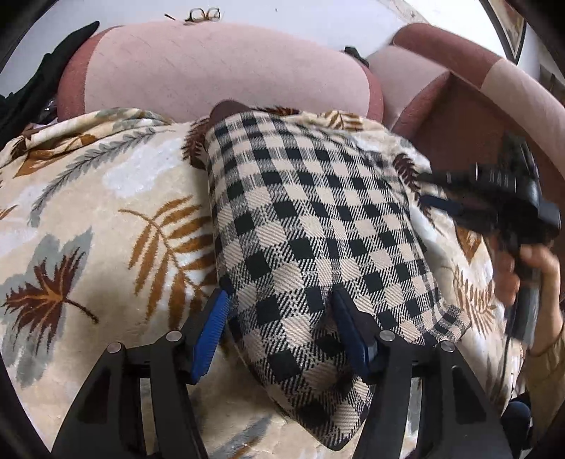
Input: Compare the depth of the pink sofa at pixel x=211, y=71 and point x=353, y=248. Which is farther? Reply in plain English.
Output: Of the pair the pink sofa at pixel x=211, y=71 and point x=353, y=248, the one farther out is the pink sofa at pixel x=211, y=71.
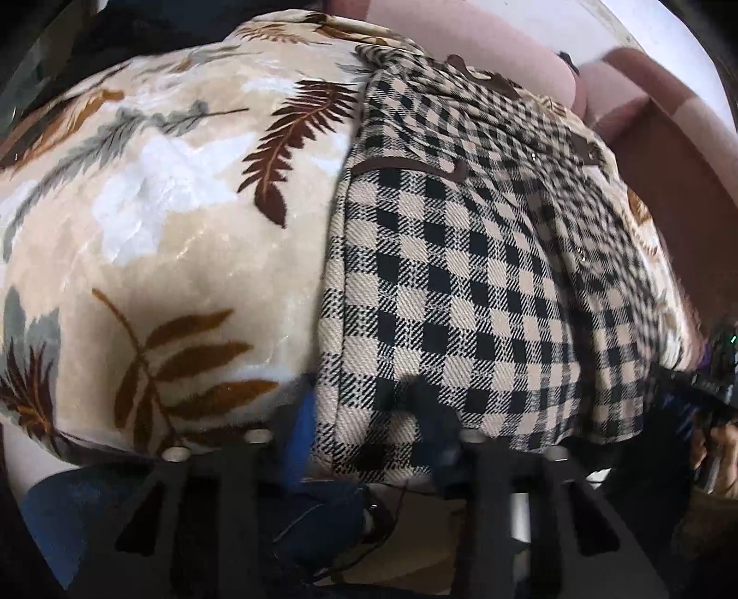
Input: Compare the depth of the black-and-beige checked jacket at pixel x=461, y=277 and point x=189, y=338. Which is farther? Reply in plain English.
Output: Of the pair the black-and-beige checked jacket at pixel x=461, y=277 and point x=189, y=338, the one farther out is the black-and-beige checked jacket at pixel x=461, y=277.
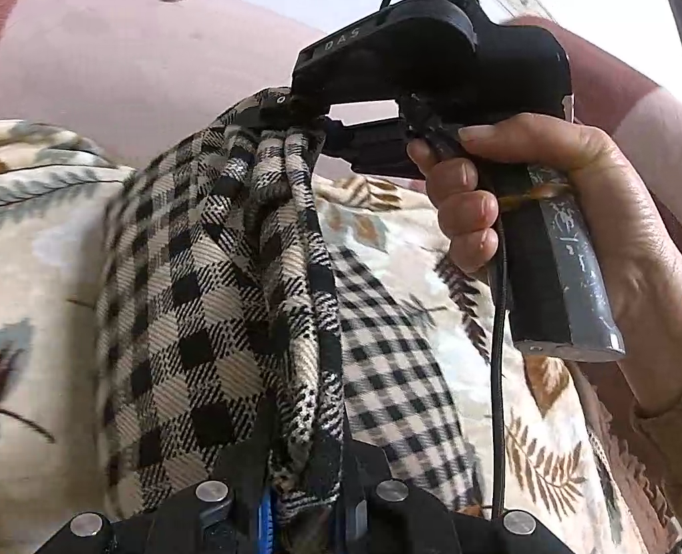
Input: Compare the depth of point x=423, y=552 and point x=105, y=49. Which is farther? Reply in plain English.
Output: Of the pair point x=423, y=552 and point x=105, y=49, the one farther out is point x=105, y=49.
